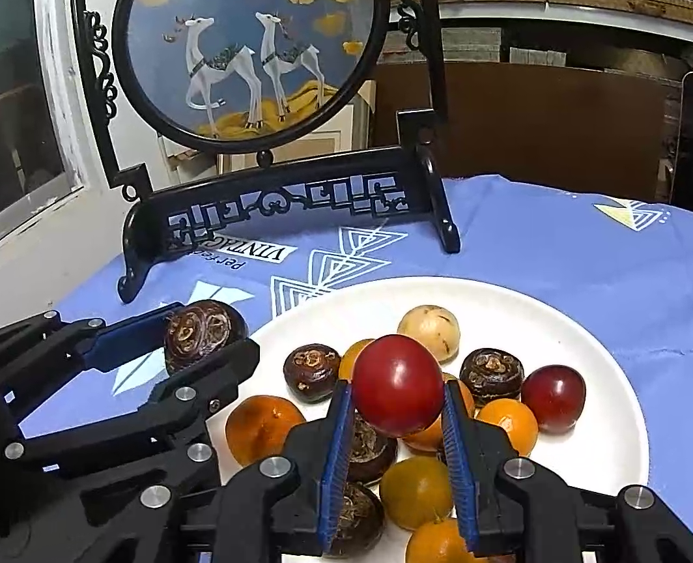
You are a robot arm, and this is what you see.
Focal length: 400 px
### Which is closer to the camera if you compare the red fruit near (397, 384) and the surface at (636, 16)? Not visible? Then just say 'missing'.
the red fruit near (397, 384)

### Where along the depth axis is the black-framed round deer screen near (249, 22), counting from the camera? Not visible? Then just say 'missing'.
34.2cm

### please estimate depth for the surface at (268, 73)
37.2cm

### Where along the depth axis is the surface at (652, 253), counting from the camera?
32.6cm

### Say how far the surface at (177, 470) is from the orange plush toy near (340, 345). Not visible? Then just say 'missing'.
missing

### Find a white plate and give the pixel. Not visible? Then just say 'missing'.
(570, 341)

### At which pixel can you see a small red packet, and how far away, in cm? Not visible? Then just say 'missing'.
missing

